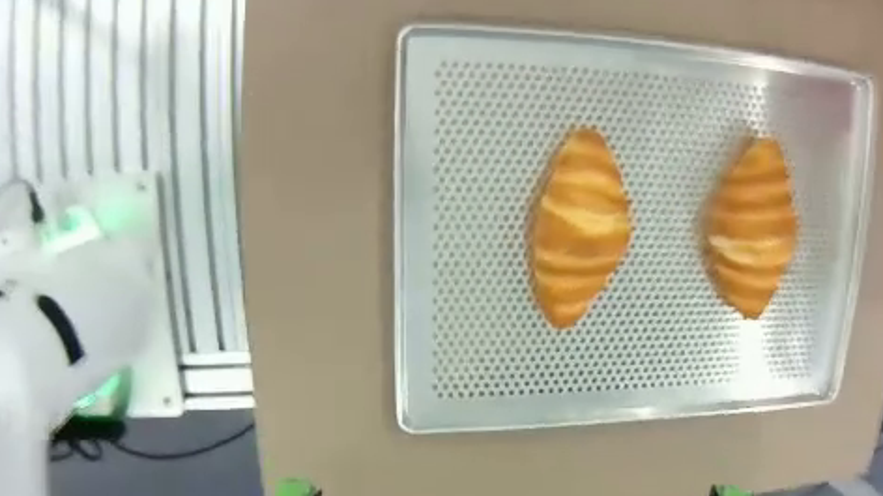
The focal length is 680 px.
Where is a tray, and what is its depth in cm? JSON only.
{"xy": [491, 98], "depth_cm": 47.4}
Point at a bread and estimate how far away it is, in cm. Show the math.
Pixel: (582, 210)
Endpoints: (546, 317), (609, 151)
Size in pixels = sqrt((609 - 546)^2 + (317 - 151)^2) = 178 px
Real size: about 12.9 cm
Distance from the camera = focal length * real size / size in pixels = 680 * 12.9 / 178 = 49.3 cm
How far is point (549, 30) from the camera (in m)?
0.469
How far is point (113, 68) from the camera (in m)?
0.530
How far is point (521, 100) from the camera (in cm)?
47.8
